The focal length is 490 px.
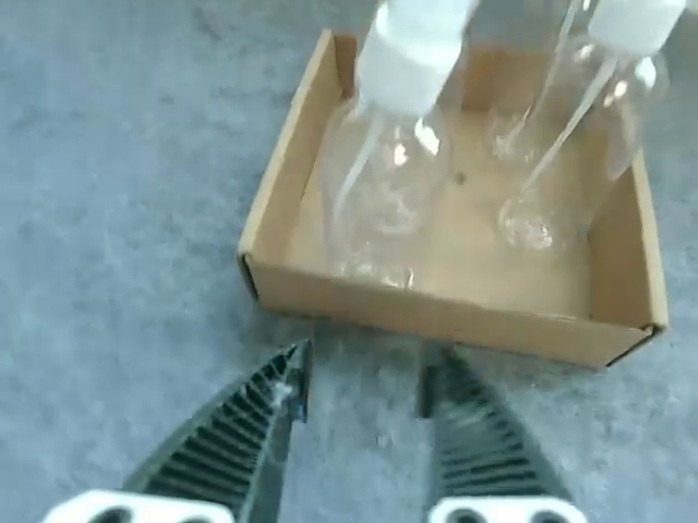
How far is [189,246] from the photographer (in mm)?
231

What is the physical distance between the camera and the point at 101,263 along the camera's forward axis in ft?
0.74

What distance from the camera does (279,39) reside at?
32.4 centimetres

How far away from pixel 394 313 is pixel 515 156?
125 millimetres

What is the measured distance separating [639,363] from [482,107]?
161 mm

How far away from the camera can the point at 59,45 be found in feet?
1.04

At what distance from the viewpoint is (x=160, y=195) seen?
0.25 m

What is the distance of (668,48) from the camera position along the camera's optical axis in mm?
330

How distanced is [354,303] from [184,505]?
0.13 metres

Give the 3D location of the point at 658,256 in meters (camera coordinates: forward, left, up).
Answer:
(0.182, -0.109, 0.002)

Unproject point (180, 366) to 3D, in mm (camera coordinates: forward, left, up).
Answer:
(198, 73, -42)

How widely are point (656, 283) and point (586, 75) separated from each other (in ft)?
0.25

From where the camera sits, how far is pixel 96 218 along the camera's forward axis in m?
0.24

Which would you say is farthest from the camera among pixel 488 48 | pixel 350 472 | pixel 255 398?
pixel 488 48

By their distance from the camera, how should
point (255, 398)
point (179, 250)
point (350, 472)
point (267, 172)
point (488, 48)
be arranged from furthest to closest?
point (488, 48)
point (179, 250)
point (267, 172)
point (350, 472)
point (255, 398)

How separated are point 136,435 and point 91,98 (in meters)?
0.20

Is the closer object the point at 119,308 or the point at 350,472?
the point at 350,472

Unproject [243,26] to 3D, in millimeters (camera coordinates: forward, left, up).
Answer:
(332, 79, 158)

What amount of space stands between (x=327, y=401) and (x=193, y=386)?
0.174 feet

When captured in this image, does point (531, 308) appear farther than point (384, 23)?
Yes

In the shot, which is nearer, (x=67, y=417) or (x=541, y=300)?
(x=67, y=417)

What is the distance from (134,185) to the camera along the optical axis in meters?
0.25

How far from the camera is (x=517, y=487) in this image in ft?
0.26
